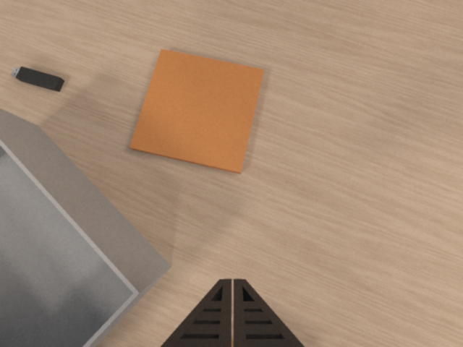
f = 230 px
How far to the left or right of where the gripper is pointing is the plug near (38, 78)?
Left: 0.161m
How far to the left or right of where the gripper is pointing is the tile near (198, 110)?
Left: 0.027m
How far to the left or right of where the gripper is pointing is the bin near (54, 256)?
Left: 0.130m
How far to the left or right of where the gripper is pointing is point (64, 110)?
Left: 0.140m
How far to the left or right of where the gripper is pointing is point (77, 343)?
Left: 0.106m
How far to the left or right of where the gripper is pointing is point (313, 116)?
Right: 0.066m
